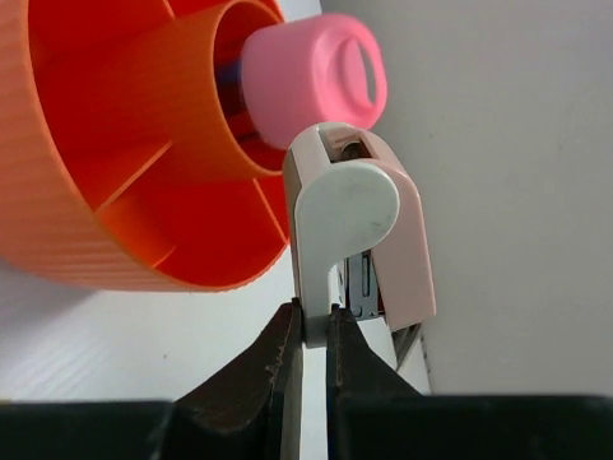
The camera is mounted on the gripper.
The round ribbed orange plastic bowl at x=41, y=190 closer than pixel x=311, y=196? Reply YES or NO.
NO
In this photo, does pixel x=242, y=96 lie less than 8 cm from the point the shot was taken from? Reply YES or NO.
NO
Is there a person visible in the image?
No, there is not.
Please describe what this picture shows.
A dark gripper holds a small white-and-pink object resembling a mini stapler beside a ribbed orange container with compartments, one of which holds a pink item, on a white surface.
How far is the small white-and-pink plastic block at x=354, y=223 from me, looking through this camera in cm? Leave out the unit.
12.2
